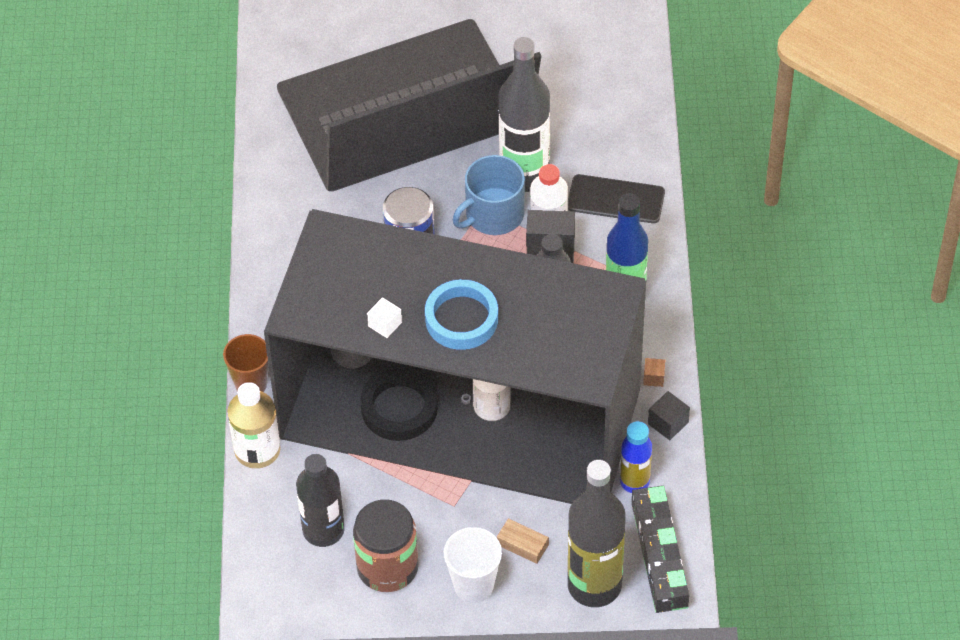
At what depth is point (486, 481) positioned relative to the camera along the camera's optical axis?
3.94m

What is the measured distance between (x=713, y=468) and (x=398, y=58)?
110.1 centimetres

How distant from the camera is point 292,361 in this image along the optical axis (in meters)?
3.95

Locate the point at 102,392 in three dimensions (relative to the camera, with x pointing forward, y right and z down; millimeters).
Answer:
(5162, -700, 134)

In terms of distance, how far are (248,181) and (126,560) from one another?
0.98 meters

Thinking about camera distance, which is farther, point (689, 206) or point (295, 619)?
point (689, 206)

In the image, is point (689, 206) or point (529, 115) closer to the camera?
point (529, 115)

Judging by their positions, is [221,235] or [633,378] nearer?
[633,378]

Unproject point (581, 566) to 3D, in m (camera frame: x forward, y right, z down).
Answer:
(3.751, 0.137, 0.332)

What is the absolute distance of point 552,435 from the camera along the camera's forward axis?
398.6 centimetres

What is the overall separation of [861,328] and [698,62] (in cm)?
70.6

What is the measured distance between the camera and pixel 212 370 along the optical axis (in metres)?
5.19

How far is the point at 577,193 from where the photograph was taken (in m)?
4.23

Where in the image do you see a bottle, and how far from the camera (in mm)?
(320, 502), 3795 mm

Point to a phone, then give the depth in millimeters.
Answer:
[608, 193], 4227 millimeters

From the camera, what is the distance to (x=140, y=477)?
5.06m

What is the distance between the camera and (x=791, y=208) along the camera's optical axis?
17.642ft

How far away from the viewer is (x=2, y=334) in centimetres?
524.0

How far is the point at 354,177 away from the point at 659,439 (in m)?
0.64
